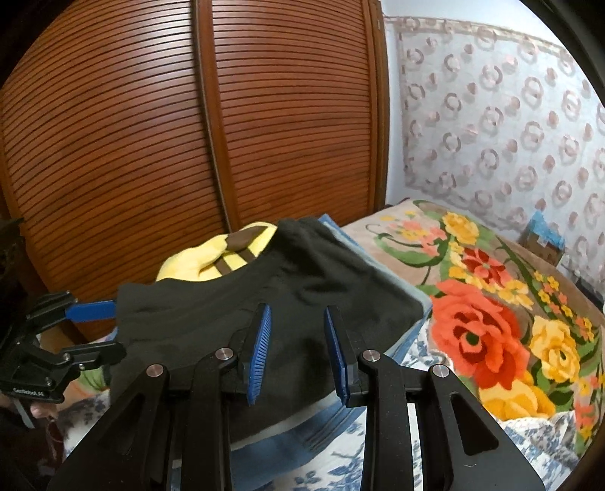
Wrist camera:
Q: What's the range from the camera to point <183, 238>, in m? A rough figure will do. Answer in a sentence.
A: The estimated depth of point <183, 238> from the camera is 0.68m.
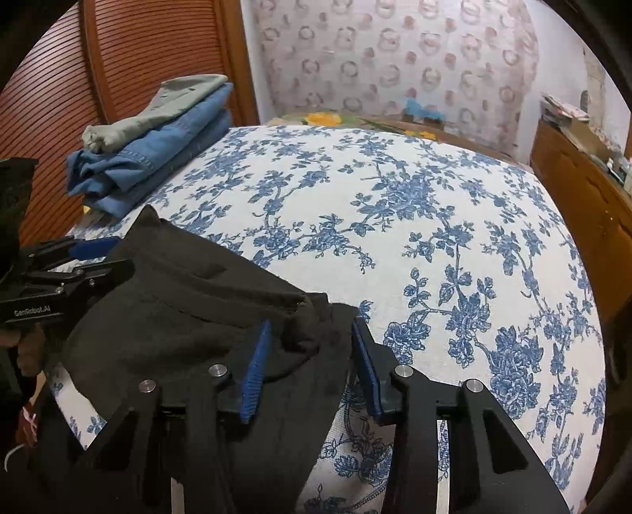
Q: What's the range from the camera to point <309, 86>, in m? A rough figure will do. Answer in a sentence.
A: The estimated depth of point <309, 86> from the camera is 1.69m.
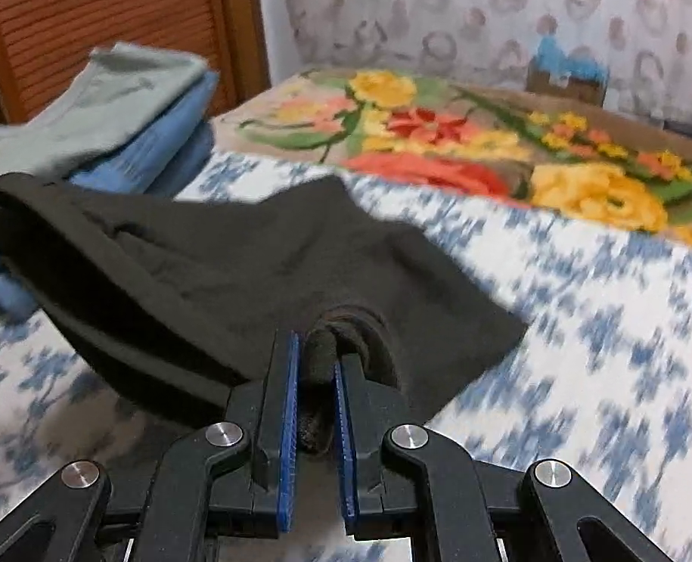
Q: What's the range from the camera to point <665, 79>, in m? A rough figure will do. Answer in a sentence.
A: The estimated depth of point <665, 79> from the camera is 1.45m.
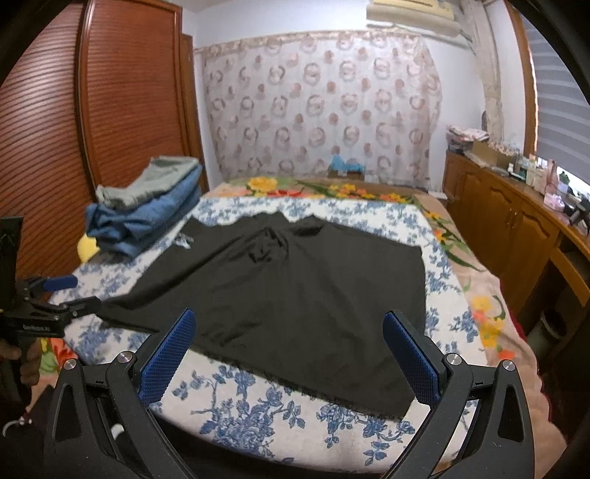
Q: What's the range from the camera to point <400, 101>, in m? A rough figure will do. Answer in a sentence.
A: The estimated depth of point <400, 101> from the camera is 1.54m.
